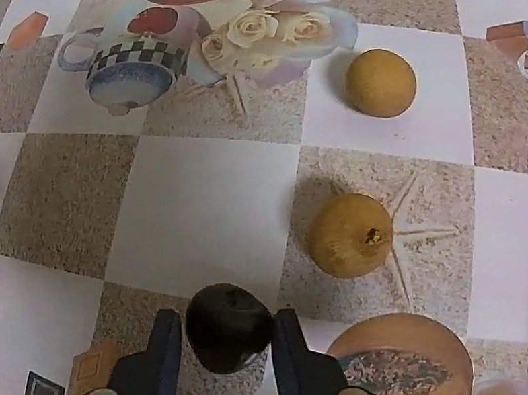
The dark plum is roughly 0.026 m across.
The depth of the dark plum is 0.113 m.
The distance between the lens and the brown round fruit is 0.114 m.
